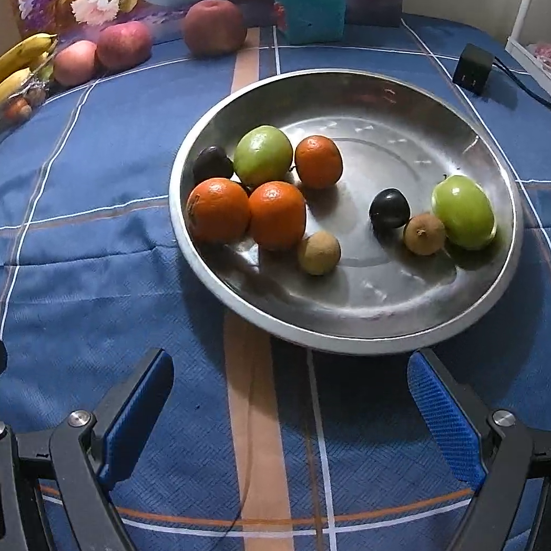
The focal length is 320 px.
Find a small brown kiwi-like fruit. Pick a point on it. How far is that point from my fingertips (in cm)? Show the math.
Where the fingertips would meet: pixel (290, 353), depth ≈ 12.9 cm
Small brown kiwi-like fruit: pixel (318, 252), depth ≈ 17.7 cm
Forward = object depth - fingertip depth = 17.7 - 12.9 = 4.8 cm
Right of the fingertips ≈ 1.5 cm
Down from the fingertips ≈ -4.3 cm
Distance = √(forward² + right² + down²) = √(4.8² + 1.5² + (-4.3)²) = 6.6 cm
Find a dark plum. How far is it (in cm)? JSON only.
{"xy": [213, 163], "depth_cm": 19.7}
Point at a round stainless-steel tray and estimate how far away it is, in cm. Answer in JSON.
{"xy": [395, 113], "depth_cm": 24.5}
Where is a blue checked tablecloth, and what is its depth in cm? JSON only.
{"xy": [80, 282], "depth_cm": 19.4}
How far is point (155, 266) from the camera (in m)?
0.197
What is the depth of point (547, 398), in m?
0.146
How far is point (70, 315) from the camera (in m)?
0.184
